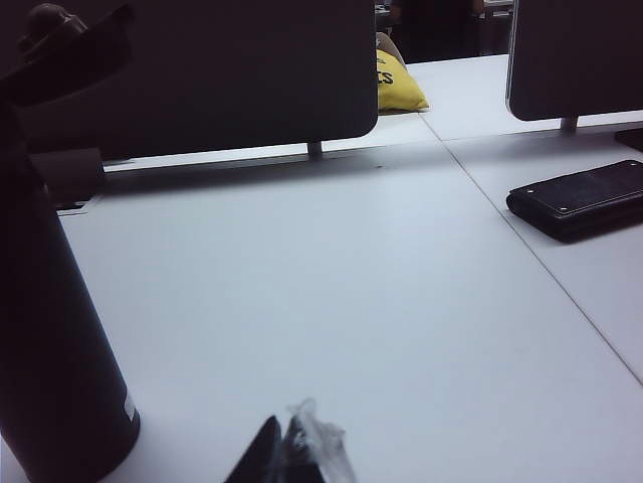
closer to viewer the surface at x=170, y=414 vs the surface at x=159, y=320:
The surface at x=170, y=414.
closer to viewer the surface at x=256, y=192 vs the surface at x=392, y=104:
The surface at x=256, y=192.
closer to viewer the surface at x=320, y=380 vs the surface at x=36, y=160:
The surface at x=320, y=380.
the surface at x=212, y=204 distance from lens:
59 cm.
